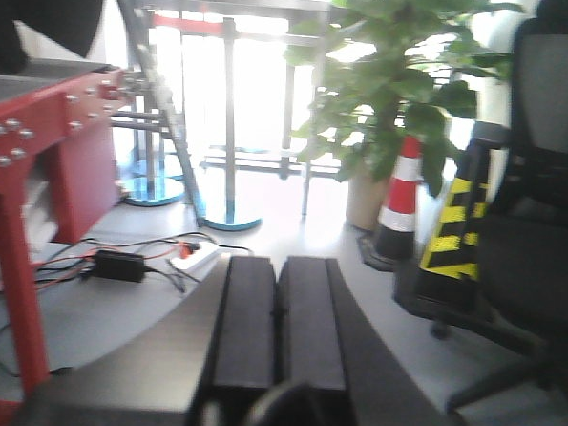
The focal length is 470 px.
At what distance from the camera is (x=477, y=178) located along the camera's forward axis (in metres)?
1.119

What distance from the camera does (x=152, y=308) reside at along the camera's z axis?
5.008ft

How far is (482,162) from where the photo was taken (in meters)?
1.099

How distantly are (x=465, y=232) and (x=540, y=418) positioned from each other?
50.3 centimetres

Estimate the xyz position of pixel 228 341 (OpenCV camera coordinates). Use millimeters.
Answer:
(-10, 22, 84)

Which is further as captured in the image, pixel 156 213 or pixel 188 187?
pixel 156 213

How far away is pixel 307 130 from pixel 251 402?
6.257 ft

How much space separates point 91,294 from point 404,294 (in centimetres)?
104.5

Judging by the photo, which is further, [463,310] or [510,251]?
[463,310]

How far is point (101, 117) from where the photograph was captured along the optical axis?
1.096 meters

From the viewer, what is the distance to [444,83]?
169.4 centimetres

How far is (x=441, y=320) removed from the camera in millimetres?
1477

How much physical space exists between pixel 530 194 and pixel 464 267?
35.6cm

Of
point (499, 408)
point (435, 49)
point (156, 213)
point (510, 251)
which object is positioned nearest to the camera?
point (510, 251)

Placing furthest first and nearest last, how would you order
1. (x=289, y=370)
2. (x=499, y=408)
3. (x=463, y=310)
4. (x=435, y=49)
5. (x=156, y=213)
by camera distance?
1. (x=156, y=213)
2. (x=435, y=49)
3. (x=463, y=310)
4. (x=499, y=408)
5. (x=289, y=370)

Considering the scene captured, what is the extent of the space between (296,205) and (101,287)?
1013 mm

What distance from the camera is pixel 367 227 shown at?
2.089 metres

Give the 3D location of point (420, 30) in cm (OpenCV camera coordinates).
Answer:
(47.4, -63.7, 163.7)

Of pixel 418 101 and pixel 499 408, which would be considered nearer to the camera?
pixel 499 408

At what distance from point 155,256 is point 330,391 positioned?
176.1 centimetres

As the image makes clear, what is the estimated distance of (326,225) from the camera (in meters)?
2.133

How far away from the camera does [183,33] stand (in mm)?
1813

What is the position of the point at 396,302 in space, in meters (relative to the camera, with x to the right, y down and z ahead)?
(0.382, 0.302, 1.648)
